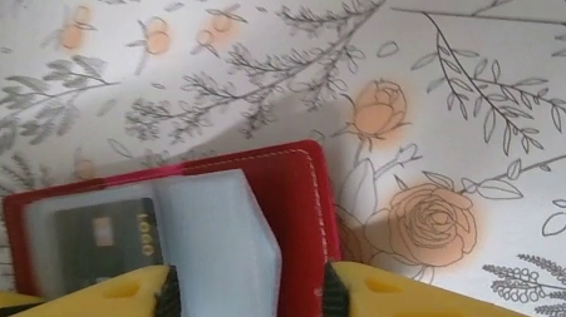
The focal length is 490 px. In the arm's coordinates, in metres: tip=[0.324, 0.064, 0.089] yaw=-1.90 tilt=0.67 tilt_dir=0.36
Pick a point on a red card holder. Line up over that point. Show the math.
Red card holder: pixel (285, 174)
Going straight down, the gripper lands at: (354, 217)
Error right in the image ≈ -0.019 m
Error up in the image ≈ 0.015 m
Image right, in the arm's axes = (cos(yaw), sin(yaw)) = (cos(-1.90), sin(-1.90)) = (-0.323, -0.946)
Image up, in the arm's axes = (-sin(yaw), cos(yaw)) = (0.946, -0.323)
Move = error right × image right + error up × image up = -0.019 × (-0.323, -0.946) + 0.015 × (0.946, -0.323) = (0.020, 0.013) m
Target = tip + move = (0.324, 0.064) + (0.020, 0.013) = (0.344, 0.077) m
Length of the move = √(0.020² + 0.013²) = 0.024 m
Lined up to begin with (within 0.02 m)? 0.024 ≥ 0.02, so no
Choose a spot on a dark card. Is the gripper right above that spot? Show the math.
Dark card: pixel (107, 241)
Going straight down, the gripper lands at: (354, 217)
Error right in the image ≈ -0.091 m
Error up in the image ≈ -0.012 m
Image right, in the arm's axes = (cos(yaw), sin(yaw)) = (cos(-1.90), sin(-1.90)) = (-0.323, -0.946)
Image up, in the arm's axes = (-sin(yaw), cos(yaw)) = (0.946, -0.323)
Move = error right × image right + error up × image up = -0.091 × (-0.323, -0.946) + (-0.012) × (0.946, -0.323) = (0.018, 0.090) m
Target = tip + move = (0.324, 0.064) + (0.018, 0.090) = (0.342, 0.154) m
Length of the move = √(0.018² + 0.090²) = 0.092 m
Lined up (within 0.02 m)? 0.092 ≥ 0.02, so no
